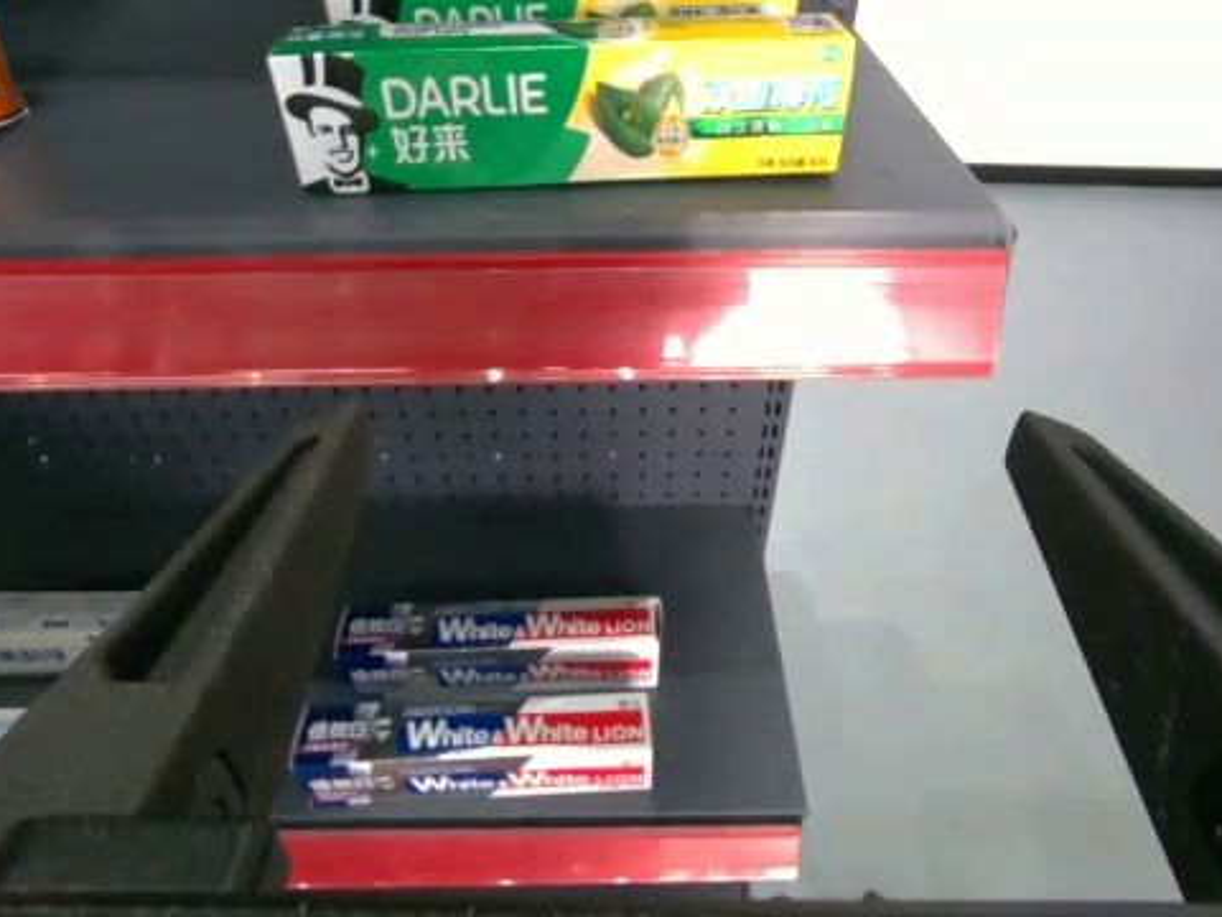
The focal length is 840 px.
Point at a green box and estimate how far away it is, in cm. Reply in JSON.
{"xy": [558, 108], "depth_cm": 27.2}
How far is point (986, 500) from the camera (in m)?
1.330
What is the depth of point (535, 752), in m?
0.524
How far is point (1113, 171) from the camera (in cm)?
210.6
